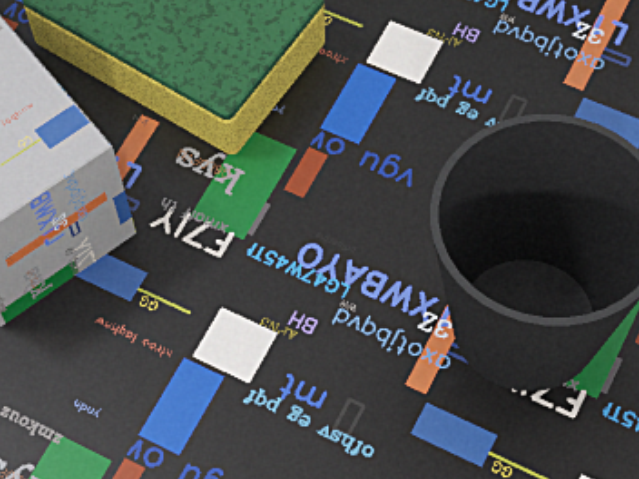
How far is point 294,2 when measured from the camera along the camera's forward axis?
2.196ft

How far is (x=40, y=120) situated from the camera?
1.968 feet

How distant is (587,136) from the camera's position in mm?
575

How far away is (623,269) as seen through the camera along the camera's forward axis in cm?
59.7

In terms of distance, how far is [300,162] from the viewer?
2.211 ft

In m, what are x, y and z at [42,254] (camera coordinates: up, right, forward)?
(-0.006, -0.111, 0.620)

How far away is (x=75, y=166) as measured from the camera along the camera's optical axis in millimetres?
590

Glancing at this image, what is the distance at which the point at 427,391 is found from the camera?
2.047 ft

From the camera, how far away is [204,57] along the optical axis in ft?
2.158

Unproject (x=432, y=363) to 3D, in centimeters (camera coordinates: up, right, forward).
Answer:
(-5.0, 4.6, 62.9)

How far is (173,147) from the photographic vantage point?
67.9 cm
